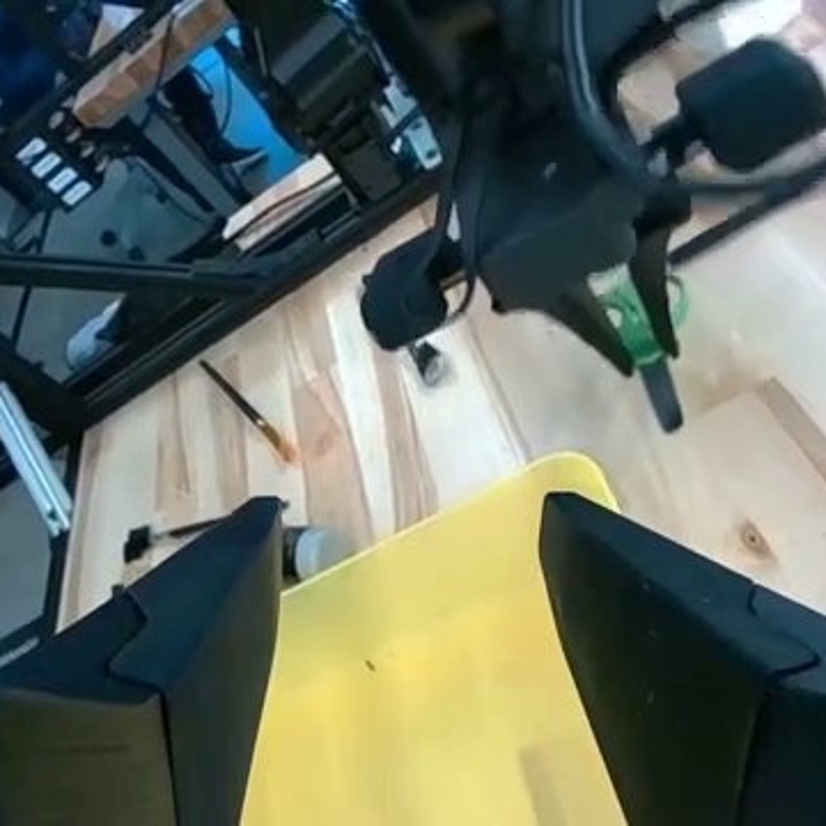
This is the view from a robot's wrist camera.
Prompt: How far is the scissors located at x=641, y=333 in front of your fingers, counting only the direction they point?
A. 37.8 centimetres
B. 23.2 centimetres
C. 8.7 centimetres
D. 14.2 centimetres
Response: B. 23.2 centimetres

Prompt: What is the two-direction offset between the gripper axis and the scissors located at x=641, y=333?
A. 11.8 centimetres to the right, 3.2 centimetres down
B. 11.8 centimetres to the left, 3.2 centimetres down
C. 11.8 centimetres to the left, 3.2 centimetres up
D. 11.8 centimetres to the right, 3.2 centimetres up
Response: A. 11.8 centimetres to the right, 3.2 centimetres down

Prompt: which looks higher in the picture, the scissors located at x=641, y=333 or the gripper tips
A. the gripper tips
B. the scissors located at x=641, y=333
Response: B. the scissors located at x=641, y=333

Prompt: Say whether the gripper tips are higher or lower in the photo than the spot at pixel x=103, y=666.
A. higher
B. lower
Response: A. higher

